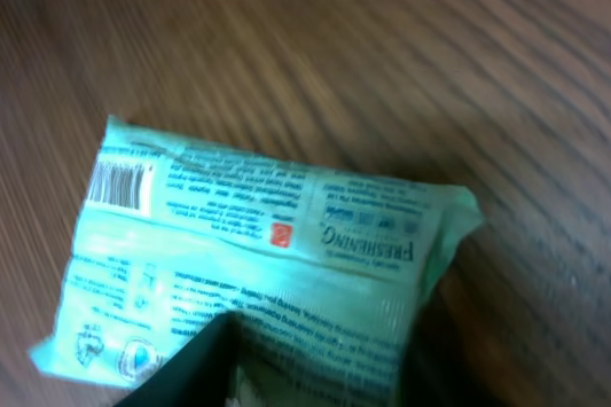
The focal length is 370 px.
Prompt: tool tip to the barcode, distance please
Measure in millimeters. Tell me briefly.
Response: About 69 mm.

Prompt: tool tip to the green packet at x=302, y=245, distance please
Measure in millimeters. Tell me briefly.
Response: About 26 mm.

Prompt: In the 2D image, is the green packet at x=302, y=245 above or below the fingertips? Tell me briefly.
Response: The green packet at x=302, y=245 appears above the fingertips in the 2D image.

